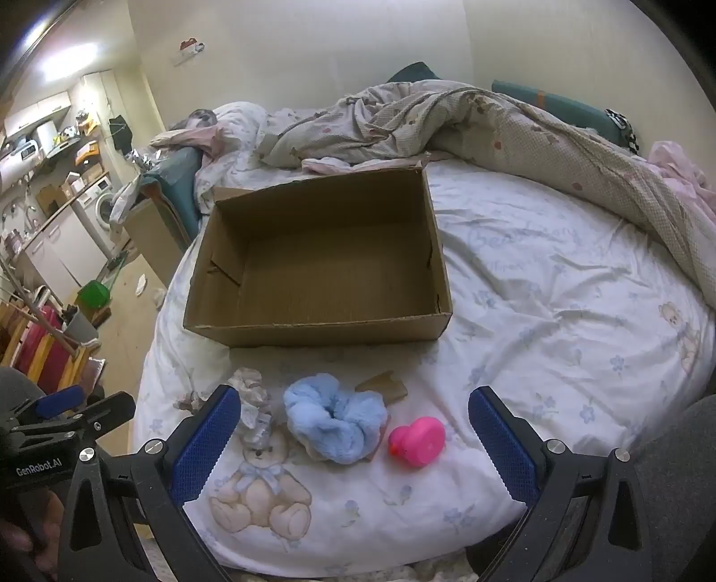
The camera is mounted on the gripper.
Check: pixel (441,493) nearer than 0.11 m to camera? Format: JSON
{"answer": false}
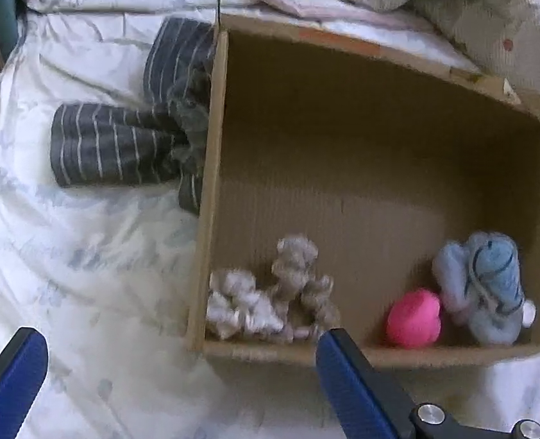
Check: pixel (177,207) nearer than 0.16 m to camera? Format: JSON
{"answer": false}
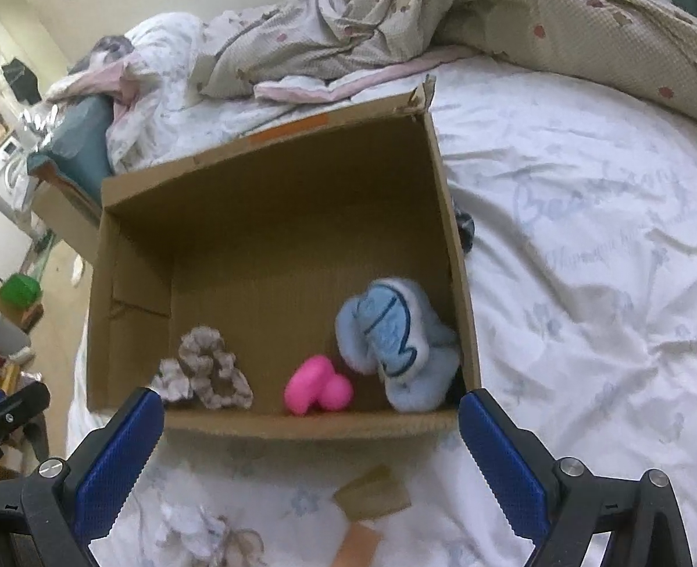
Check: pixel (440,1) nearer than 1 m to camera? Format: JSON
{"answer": true}
